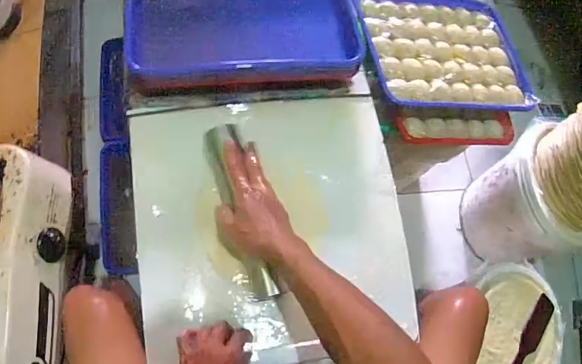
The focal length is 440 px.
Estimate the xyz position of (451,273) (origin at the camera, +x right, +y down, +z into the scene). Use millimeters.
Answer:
(444, 225, 1122)

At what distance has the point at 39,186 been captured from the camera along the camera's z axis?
1.754 feet

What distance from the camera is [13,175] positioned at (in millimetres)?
513

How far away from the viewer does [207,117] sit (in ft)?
2.177

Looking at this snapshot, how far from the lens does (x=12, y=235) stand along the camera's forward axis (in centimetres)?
48.7

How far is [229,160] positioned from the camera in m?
0.581

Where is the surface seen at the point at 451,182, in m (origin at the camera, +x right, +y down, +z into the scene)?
(0.467, -0.011, 1.216)

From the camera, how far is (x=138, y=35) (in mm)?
652

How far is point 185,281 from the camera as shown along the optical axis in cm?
58.7

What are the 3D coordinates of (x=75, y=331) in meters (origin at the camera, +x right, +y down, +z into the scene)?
(-0.282, 0.196, 0.508)

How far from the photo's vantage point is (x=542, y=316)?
762 millimetres

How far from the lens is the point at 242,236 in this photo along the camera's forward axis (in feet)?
1.709
